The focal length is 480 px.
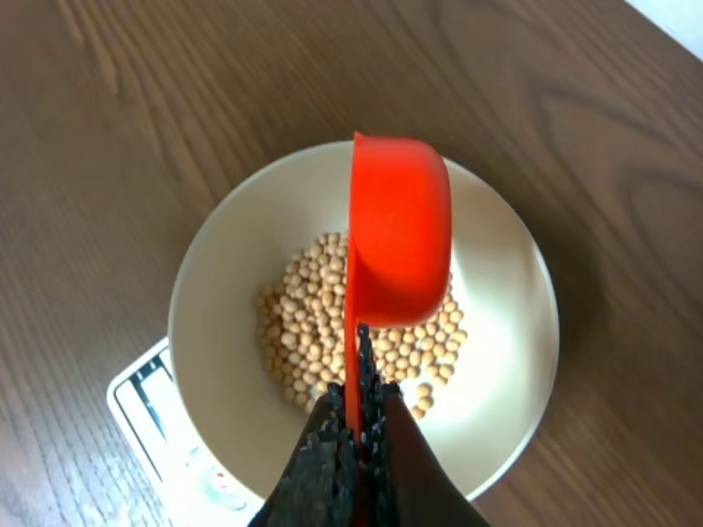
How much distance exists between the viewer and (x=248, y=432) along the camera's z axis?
21.8 centimetres

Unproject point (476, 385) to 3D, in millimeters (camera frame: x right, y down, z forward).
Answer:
(62, 61, 238)

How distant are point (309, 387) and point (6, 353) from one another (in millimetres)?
220

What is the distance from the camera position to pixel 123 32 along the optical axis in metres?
0.38

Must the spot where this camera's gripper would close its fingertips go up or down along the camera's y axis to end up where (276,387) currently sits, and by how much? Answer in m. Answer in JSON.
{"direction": "down", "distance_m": 0.033}

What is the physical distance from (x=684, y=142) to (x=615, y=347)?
0.15m

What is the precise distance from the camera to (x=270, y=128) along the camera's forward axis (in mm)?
348

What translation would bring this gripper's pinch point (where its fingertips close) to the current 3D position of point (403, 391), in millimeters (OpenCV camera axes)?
(29, 34, 160)

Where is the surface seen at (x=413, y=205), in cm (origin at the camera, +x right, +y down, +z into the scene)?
(1.5, -1.4, 11.5)

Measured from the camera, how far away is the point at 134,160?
34.9 cm

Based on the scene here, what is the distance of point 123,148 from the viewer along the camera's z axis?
352mm

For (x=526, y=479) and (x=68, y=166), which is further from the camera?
(x=68, y=166)

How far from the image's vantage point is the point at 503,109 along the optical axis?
1.114ft

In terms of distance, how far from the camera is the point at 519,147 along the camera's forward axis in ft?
1.09

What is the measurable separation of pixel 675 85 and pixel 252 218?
0.31 meters

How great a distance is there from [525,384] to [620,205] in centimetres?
17.6

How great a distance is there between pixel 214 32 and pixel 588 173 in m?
0.30

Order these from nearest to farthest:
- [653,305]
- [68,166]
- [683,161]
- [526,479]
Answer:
[526,479] < [653,305] < [683,161] < [68,166]

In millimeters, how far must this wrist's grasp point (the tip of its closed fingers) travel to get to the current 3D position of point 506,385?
143

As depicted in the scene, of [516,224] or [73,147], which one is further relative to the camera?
[73,147]

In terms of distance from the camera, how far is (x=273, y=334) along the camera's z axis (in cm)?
26.1

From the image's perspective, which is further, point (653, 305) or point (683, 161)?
point (683, 161)

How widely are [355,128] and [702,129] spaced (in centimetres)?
23.9

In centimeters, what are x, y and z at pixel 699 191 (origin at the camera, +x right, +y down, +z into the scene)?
(23.0, -4.8, 31.3)

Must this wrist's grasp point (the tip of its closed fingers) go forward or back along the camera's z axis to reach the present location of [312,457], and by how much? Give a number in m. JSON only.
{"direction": "back", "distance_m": 0.021}

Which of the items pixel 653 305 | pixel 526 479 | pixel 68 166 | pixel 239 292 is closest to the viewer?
pixel 239 292

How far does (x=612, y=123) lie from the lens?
331mm
